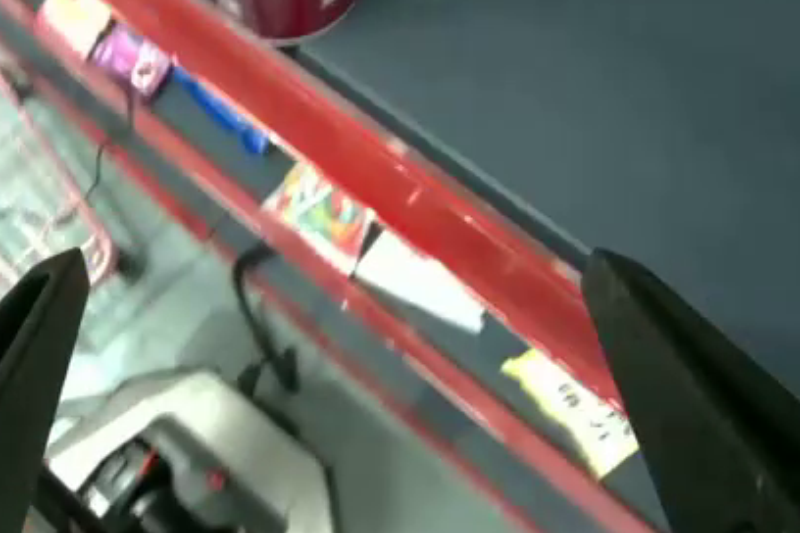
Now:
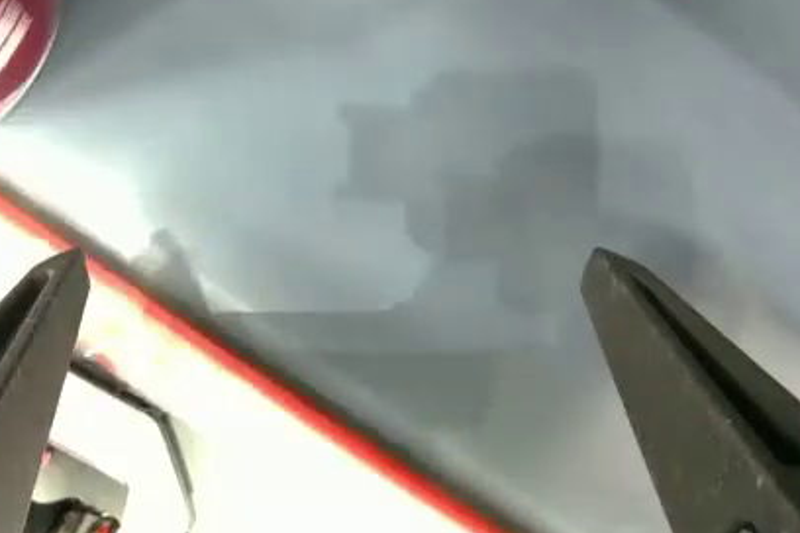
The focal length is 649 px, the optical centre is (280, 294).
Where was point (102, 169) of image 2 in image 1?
[349, 42]
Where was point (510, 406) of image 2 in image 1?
[602, 192]
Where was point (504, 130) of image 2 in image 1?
[612, 27]
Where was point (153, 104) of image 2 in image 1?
[384, 11]
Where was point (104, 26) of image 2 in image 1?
out of view
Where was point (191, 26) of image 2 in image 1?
out of view
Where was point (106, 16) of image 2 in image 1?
out of view
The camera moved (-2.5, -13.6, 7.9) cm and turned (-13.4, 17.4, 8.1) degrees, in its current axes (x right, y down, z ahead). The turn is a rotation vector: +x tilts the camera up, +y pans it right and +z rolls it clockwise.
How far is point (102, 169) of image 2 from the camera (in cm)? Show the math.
In image 1: (349, 42)
Lens distortion: small
Corrected for the turn = (349, 42) rotated by (13.4, -17.4, -8.1) degrees = (91, -157)
Parallax in y = -157 - 169 = -326 px
Pixels from centre = -157 - 294 = -451 px
Depth = (focal length * move down - pixels from centre * move ahead) / parallax = (649 * (-13.6) - (-451) * 7.9) / (-326) = (-8826.4 - (-3562.9)) / (-326) = -5263.5 / (-326) = 16.1 cm
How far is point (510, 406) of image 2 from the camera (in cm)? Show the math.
In image 1: (602, 192)
Lens distortion: small
Corrected for the turn = (602, 192) rotated by (13.4, -17.4, -8.1) degrees = (369, 14)
Parallax in y = 14 - 406 = -392 px
Pixels from centre = 14 - 294 = -280 px
Depth = (focal length * move down - pixels from centre * move ahead) / parallax = (649 * (-13.6) - (-280) * 7.9) / (-392) = (-8826.4 - (-2212)) / (-392) = -6614.4 / (-392) = 16.9 cm
